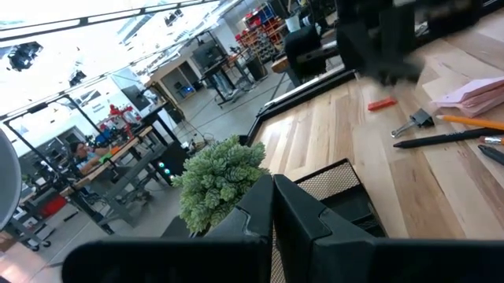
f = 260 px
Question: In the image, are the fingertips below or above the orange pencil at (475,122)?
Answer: below

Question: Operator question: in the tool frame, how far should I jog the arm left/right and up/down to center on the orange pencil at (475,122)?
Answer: 10.2 inches right and 1.0 inches down

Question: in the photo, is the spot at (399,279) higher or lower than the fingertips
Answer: lower

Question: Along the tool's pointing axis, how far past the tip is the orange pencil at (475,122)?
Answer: about 8.0 inches

